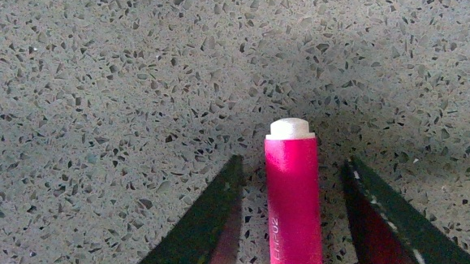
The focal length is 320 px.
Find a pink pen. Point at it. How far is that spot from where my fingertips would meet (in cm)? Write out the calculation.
Where the fingertips would meet: at (285, 165), depth ≈ 10.0 cm
Pink pen: at (291, 148), depth ≈ 9.1 cm
Forward = object depth - fingertip depth = 9.1 - 10.0 = -0.9 cm
Right of the fingertips ≈ 0.1 cm
Down from the fingertips ≈ -0.7 cm
Straight-line distance = √(forward² + right² + down²) = √((-0.9)² + 0.1² + (-0.7)²) = 1.1 cm
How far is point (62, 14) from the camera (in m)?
0.110
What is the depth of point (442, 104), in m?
0.101
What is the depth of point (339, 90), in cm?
10.3
